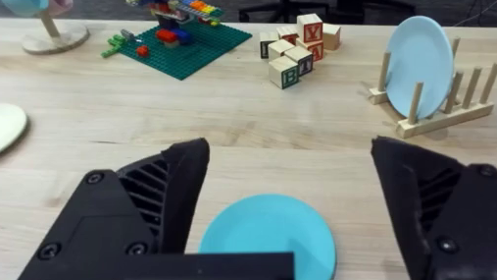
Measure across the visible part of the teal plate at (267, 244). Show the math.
True size ~ 11.4 cm
Edge pixels: (221, 212), (335, 269)
Size in the image = sqrt((335 - 221)**2 + (269 - 212)**2) = 127 px
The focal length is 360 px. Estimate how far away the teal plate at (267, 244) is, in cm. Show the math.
Distance = focal length * true size / size in the image = 360 * 11.4 / 127 = 32.3 cm
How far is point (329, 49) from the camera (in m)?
0.569
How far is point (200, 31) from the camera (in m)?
0.611
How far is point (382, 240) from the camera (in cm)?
31.5
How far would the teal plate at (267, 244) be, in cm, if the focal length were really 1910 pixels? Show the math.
Distance = focal length * true size / size in the image = 1910 * 11.4 / 127 = 171.4 cm
